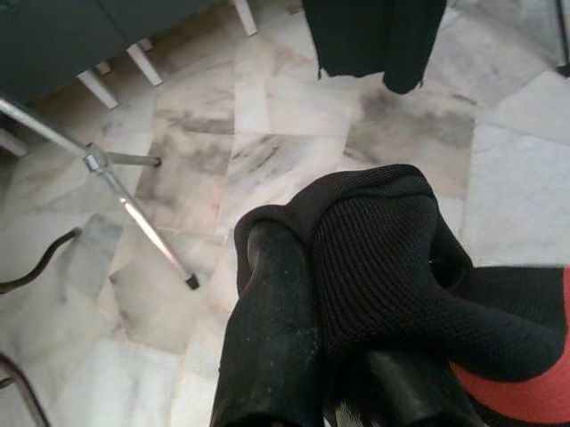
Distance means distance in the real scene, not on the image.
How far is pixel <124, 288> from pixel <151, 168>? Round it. approx. 0.37m
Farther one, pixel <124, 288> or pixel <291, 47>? pixel <291, 47>
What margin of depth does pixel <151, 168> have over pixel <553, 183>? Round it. approx. 0.34m
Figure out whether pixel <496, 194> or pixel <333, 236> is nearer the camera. pixel <333, 236>
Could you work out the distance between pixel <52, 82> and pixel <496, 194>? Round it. approx. 1.22m
